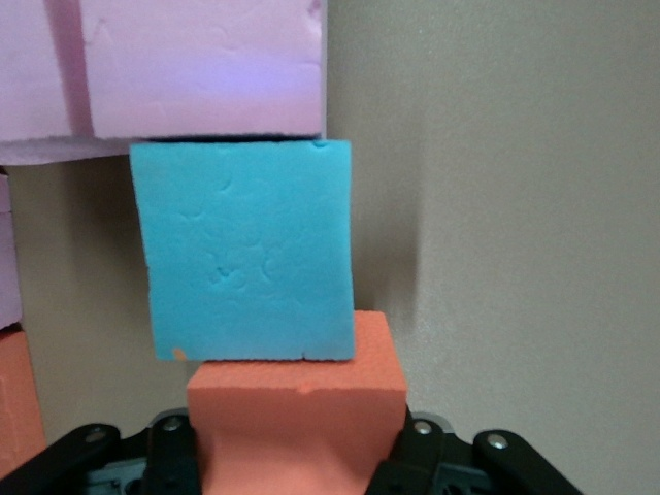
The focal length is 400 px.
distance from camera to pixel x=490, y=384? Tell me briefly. Roughly 0.177 m.
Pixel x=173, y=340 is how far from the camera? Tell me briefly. Roughly 0.111 m.
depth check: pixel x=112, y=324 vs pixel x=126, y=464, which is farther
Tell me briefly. pixel x=112, y=324
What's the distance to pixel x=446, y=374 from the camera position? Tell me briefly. 0.176 m or so.
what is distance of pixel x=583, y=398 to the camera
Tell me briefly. The camera is 0.179 m from pixel x=583, y=398.
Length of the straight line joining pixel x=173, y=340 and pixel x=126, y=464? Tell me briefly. It comes to 0.033 m.
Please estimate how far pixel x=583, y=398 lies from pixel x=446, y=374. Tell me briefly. Best guess: 0.064 m.
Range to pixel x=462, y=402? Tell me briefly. Depth: 0.179 m.
